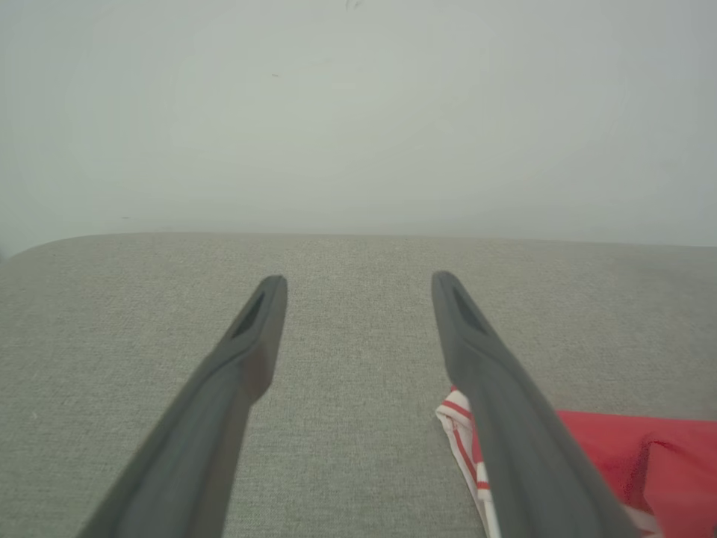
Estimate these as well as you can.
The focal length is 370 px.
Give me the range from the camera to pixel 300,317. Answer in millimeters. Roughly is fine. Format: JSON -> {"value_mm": 313}
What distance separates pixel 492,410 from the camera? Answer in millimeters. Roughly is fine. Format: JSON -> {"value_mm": 67}
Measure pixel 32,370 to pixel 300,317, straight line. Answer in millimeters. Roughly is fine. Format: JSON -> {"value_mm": 194}
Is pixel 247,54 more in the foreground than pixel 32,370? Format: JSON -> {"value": false}
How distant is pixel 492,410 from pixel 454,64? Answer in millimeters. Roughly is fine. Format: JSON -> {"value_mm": 554}
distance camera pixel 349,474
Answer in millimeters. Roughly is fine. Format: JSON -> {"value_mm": 208}
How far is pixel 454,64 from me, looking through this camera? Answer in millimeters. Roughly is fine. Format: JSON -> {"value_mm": 505}
